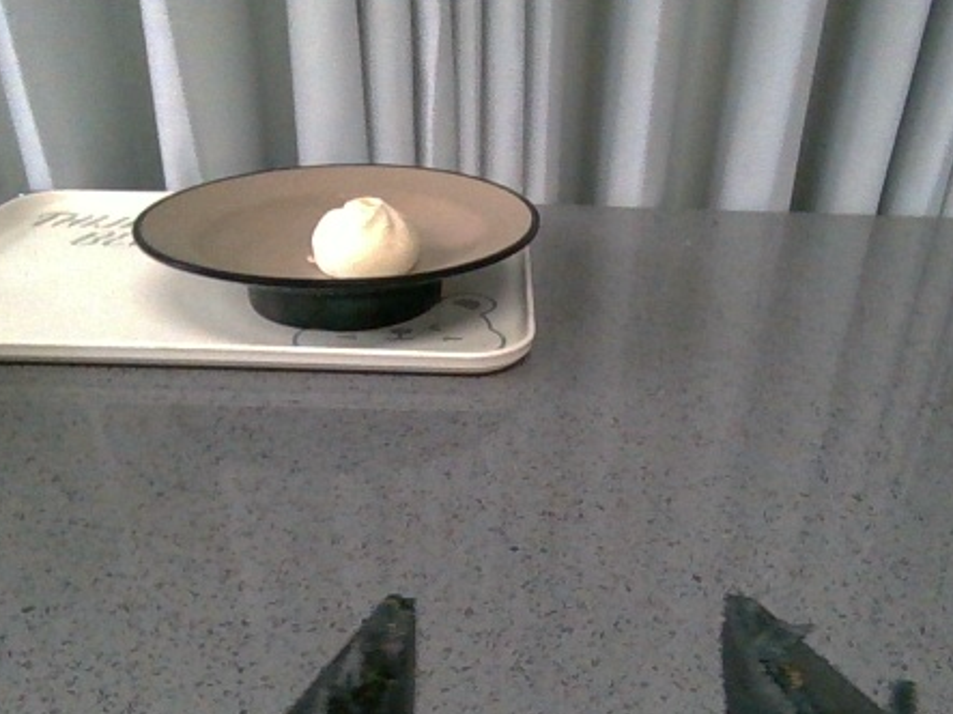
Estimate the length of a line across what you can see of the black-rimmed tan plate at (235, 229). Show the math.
True size ≈ 19.4 cm
Opposite edges: (143, 248), (521, 248)
Size in pixels = 521 − 143 = 378 px
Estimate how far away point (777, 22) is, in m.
0.64
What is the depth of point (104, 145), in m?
0.70
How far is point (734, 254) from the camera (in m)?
0.60
